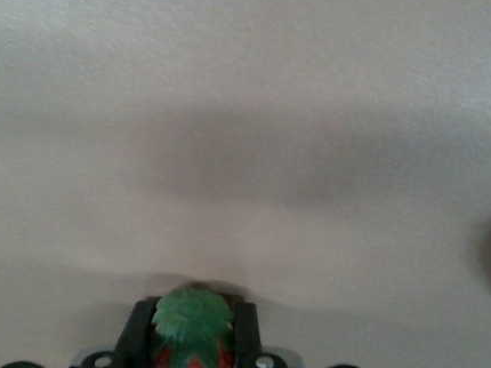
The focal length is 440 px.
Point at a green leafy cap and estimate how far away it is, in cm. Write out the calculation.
Pixel: (194, 346)
Edges: (154, 332), (232, 332)
Span in pixels = 232 - 154 = 78 px
Physical span ≈ 2.4 cm
Depth = focal length · physical span / span in pixels = 440 · 2.4 / 78 = 13.5 cm
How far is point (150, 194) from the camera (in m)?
0.149
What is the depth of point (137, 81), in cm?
14.1
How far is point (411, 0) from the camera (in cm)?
13.6
